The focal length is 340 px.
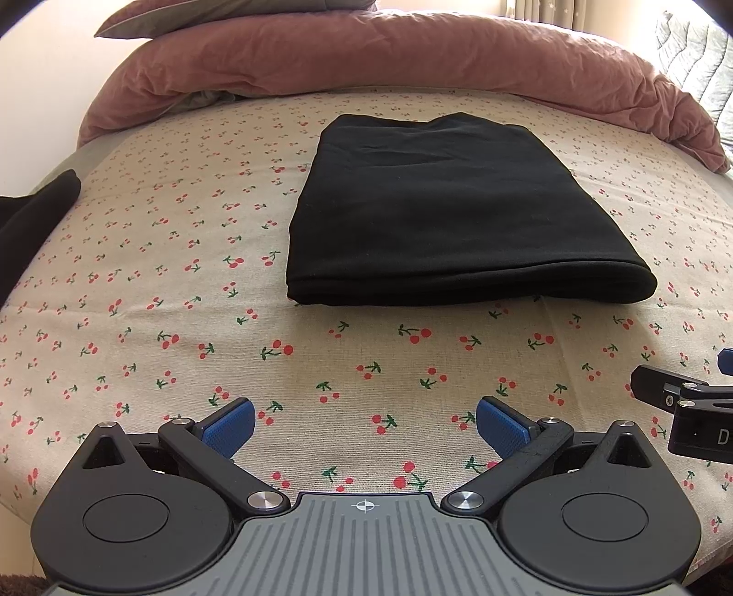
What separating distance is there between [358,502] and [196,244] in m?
0.258

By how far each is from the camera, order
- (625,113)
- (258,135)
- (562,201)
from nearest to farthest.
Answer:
(562,201)
(258,135)
(625,113)

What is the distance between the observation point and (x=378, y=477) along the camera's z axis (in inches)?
5.70

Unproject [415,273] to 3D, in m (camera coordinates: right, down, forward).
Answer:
(0.026, -0.024, 0.181)

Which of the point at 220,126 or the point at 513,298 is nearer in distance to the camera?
the point at 513,298

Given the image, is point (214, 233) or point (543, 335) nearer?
point (543, 335)

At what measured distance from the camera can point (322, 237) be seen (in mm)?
196

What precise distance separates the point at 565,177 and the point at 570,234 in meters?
0.099

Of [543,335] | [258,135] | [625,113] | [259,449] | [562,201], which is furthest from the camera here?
[625,113]

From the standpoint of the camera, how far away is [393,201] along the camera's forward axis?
21.3 cm

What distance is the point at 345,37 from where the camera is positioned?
44.5 cm

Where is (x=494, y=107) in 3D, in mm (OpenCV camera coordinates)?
(223, -368, 488)

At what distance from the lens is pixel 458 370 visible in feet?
0.583

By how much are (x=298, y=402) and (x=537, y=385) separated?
5.05 inches

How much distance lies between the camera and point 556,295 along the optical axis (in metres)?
0.203

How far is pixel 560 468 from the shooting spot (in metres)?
0.080

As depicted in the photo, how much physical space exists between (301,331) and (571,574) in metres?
0.179

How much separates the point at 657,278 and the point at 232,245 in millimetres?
359

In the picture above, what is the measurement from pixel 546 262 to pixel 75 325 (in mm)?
343

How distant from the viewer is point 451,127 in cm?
33.4

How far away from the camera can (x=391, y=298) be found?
0.195 meters

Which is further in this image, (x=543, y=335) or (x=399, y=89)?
(x=399, y=89)

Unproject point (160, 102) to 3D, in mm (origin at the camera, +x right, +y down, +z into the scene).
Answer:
(-424, -440, 501)
